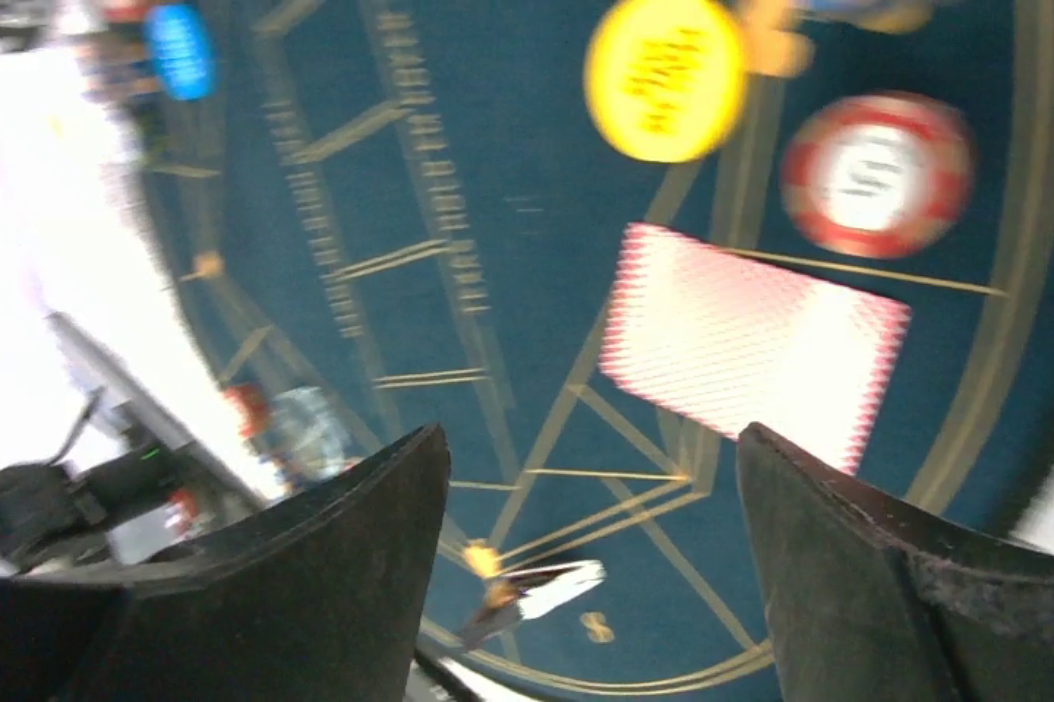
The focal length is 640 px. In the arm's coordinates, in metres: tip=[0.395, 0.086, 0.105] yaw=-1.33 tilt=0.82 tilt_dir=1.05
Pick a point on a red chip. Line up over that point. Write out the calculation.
Red chip: at (874, 160)
Going straight down, the gripper lands at: (750, 342)
Gap right in the image ≈ 0.037 m
Gap up in the image ≈ 0.061 m
Image right, in the arm's axes = (cos(yaw), sin(yaw)) = (cos(-1.33), sin(-1.33)) = (0.238, -0.971)
Image up, in the arm's axes = (-sin(yaw), cos(yaw)) = (0.971, 0.238)
Move = gap right × image right + gap up × image up = 0.037 × (0.238, -0.971) + 0.061 × (0.971, 0.238) = (0.068, -0.021) m
Target = tip + move = (0.395, 0.086) + (0.068, -0.021) = (0.463, 0.065) m
Distance to move = √(0.068² + (-0.021)²) = 0.071 m
Lined up before the move (within 0.02 m)? 0.071 ≥ 0.02, so no
